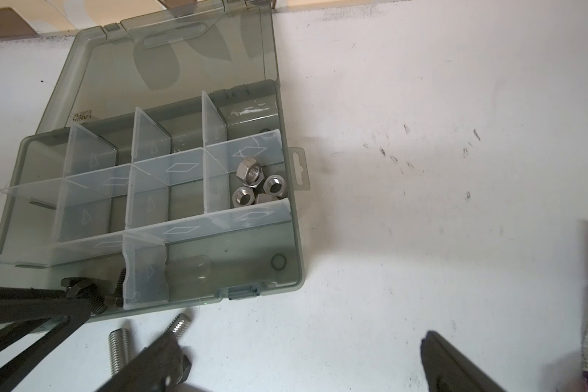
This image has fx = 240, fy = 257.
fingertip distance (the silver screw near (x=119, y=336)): 23 centimetres
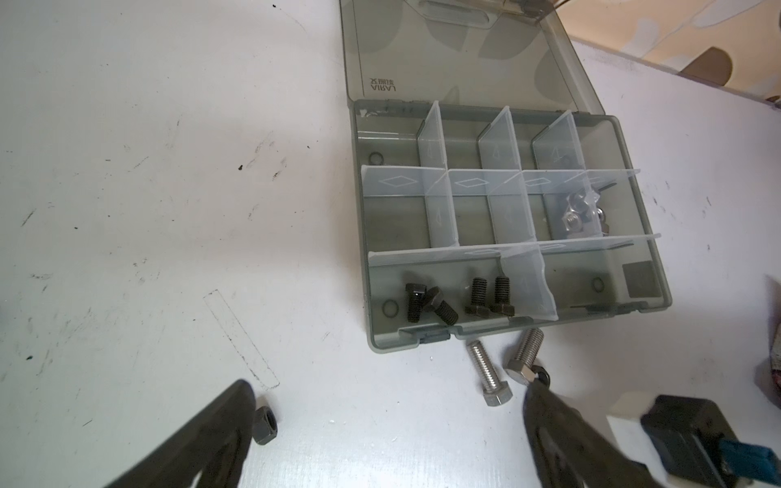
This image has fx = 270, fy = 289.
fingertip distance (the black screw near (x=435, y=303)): 15 centimetres
